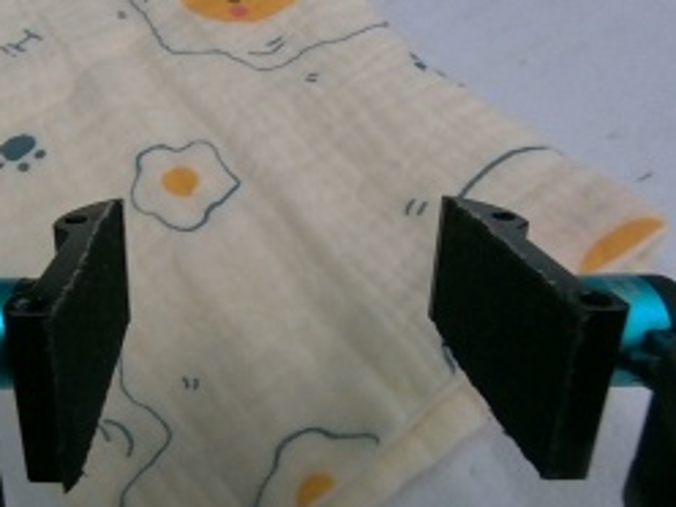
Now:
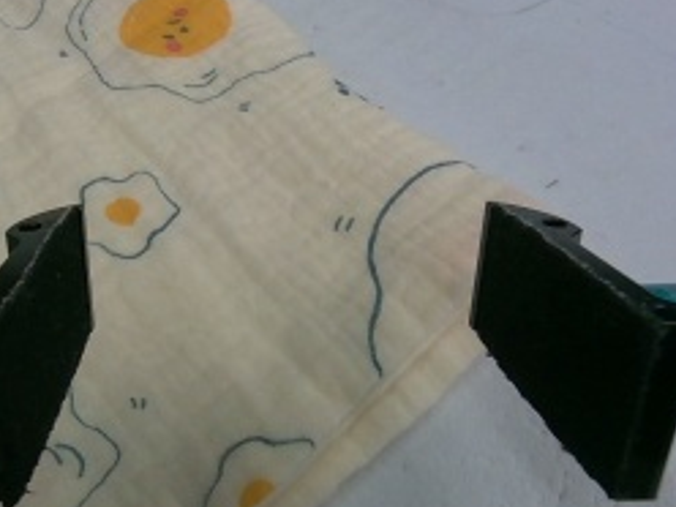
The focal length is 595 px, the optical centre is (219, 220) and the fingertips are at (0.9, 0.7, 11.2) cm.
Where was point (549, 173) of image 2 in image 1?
[643, 164]
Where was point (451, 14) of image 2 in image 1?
out of view
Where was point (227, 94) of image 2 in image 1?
[293, 63]
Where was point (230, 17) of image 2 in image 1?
out of view
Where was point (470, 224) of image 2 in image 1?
[557, 215]
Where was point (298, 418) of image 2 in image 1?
[361, 411]
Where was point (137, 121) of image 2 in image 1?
[198, 88]
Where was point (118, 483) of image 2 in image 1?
[168, 465]
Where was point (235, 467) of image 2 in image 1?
[292, 459]
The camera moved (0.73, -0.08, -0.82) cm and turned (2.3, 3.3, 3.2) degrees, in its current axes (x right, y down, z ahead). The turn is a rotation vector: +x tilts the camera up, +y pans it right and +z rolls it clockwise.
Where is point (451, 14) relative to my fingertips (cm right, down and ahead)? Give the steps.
Match in image 1: out of view, so can't triangulate
Estimated depth ~ 21.4 cm
Right of the camera = (x - centre x) * depth / focal length = (451 - 219) * 21.4 / 595 = 8.3 cm
Down from the camera = (y - centre y) * depth / focal length = (14 - 220) * 21.4 / 595 = -7.4 cm
Offset = (right, down, depth) - fingertips = (8.3, -7.4, 21.4) - (0.9, 0.7, 11.2) = (7.4, -8.1, 10.2) cm
Between the fingers? no
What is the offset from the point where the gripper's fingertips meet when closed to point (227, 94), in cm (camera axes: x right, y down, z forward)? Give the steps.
Match in image 1: (293, 63)
Lens distortion: small
With the camera's turn undone = (293, 63) rotated by (-2.3, -3.3, -3.2) degrees = (250, 86)
Shift in x = 250 - 227 = 23 px
Pixels from centre = 250 - 219 = 31 px
Depth = (focal length * move right - pixels from centre * move ahead) / shift = (595 * 0.73 - 31 * (-0.82)) / 23 = (434.35 - (-25.42)) / 23 = 459.77 / 23 = 20.0 cm
Right of the camera = (x - centre x) * depth / focal length = (227 - 219) * 20.0 / 595 = 0.3 cm
Down from the camera = (y - centre y) * depth / focal length = (94 - 220) * 20.0 / 595 = -4.2 cm
Offset = (right, down, depth) - fingertips = (0.3, -4.2, 20.0) - (0.9, 0.7, 11.2) = (-0.6, -4.9, 8.8) cm
Between the fingers? no
